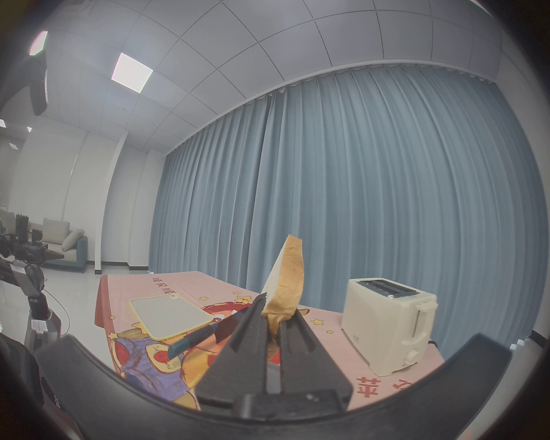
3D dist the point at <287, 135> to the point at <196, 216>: 1.5 m
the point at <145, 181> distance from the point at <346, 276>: 4.2 m
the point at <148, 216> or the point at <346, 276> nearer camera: the point at <346, 276>
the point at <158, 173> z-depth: 3.0 m
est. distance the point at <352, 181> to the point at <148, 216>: 3.9 m
